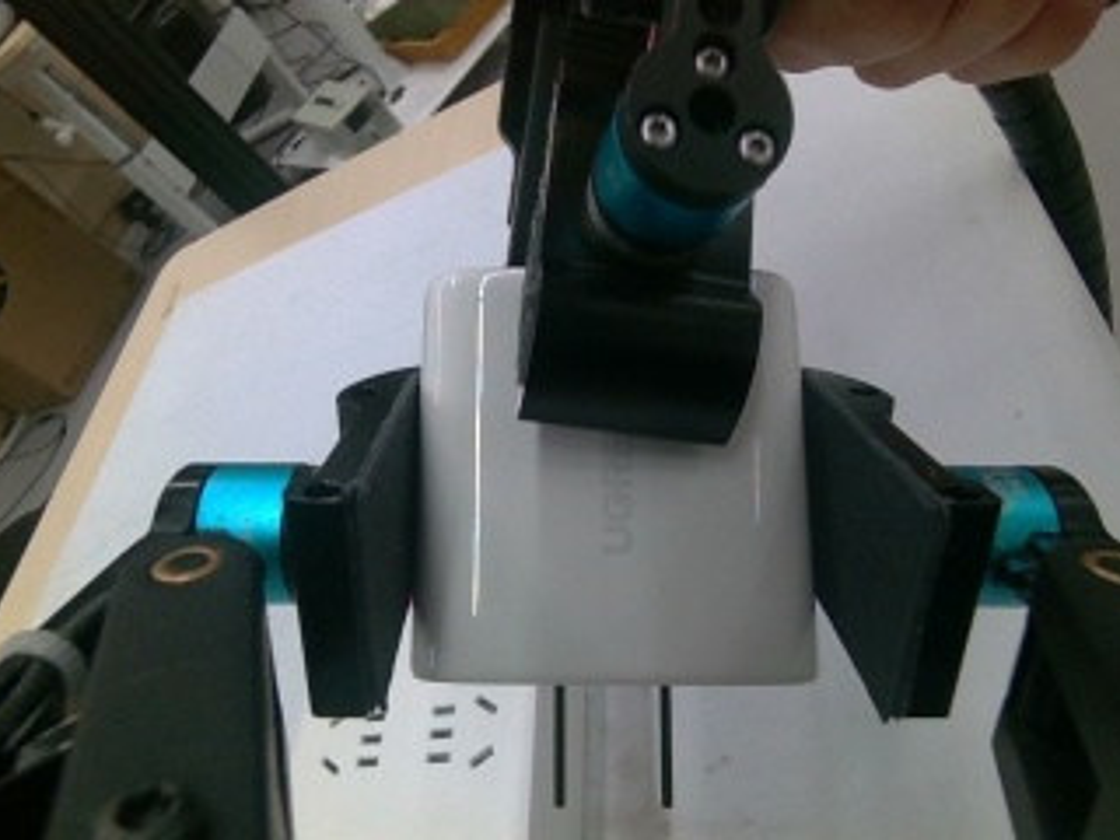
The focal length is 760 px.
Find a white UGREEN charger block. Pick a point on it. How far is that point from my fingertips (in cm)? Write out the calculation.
Where the fingertips would meet: pixel (604, 469), depth ≈ 11.4 cm
White UGREEN charger block: pixel (617, 561), depth ≈ 9.0 cm
Forward = object depth - fingertip depth = 9.0 - 11.4 = -2.4 cm
Right of the fingertips ≈ 0.0 cm
Down from the fingertips ≈ 0.9 cm
Total distance = sqrt(forward^2 + right^2 + down^2) = sqrt((-2.4)^2 + 0.0^2 + 0.9^2) = 2.6 cm
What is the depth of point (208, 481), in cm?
8.4
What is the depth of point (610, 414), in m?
0.088
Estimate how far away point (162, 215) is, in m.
2.779
